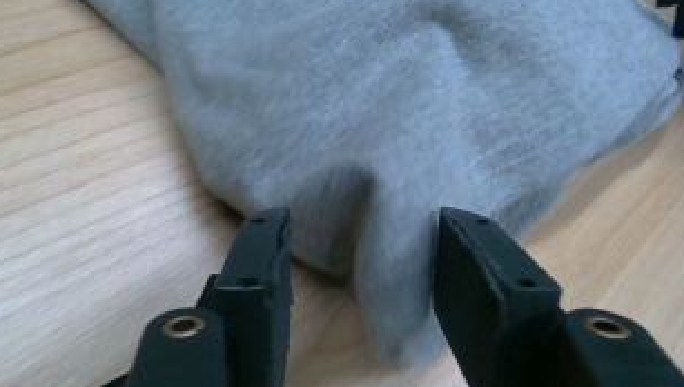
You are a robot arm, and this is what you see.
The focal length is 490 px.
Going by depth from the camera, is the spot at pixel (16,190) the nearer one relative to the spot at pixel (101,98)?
yep
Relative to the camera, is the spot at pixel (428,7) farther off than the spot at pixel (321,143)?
yep
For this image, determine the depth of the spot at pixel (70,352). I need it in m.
0.106
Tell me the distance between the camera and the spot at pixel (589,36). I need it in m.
0.176
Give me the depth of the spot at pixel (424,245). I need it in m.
0.102
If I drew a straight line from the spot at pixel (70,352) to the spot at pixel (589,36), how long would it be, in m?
0.188
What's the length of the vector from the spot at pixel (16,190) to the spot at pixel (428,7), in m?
0.124
